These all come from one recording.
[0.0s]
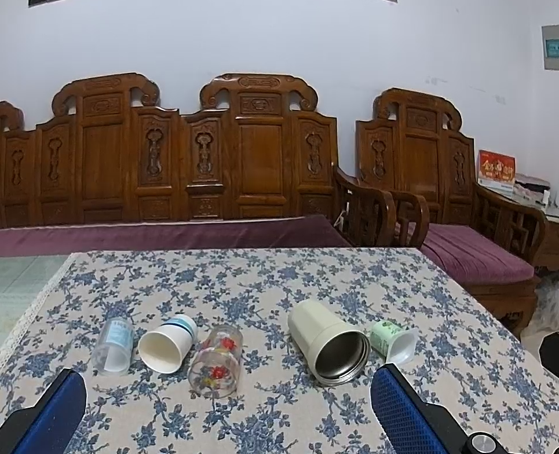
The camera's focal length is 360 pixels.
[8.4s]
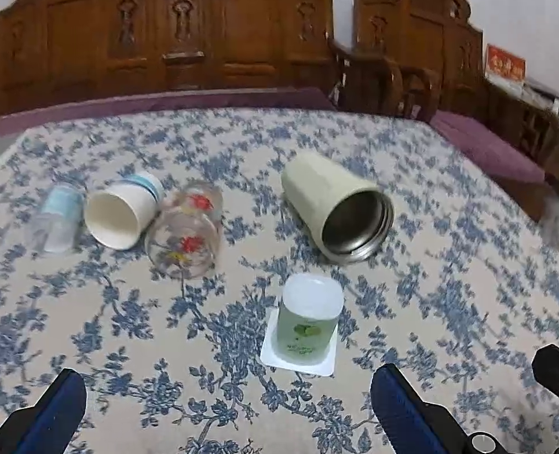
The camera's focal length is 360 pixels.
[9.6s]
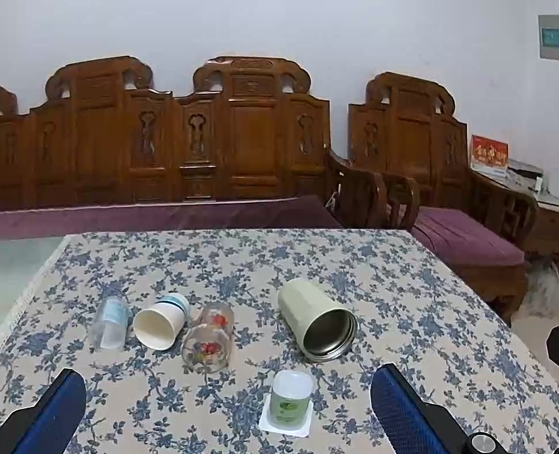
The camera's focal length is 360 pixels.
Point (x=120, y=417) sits 36.3 centimeters from the camera.
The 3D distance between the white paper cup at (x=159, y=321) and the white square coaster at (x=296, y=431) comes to 24.9 centimeters.
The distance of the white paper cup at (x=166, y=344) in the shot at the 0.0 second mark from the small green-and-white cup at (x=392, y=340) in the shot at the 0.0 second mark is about 33.7 centimeters.
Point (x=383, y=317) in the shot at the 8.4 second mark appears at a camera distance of 33.0 centimeters.
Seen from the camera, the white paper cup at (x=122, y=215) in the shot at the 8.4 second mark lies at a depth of 34.7 centimeters.
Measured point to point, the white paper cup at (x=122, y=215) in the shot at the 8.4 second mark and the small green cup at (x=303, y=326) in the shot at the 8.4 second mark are 22.3 centimeters apart.
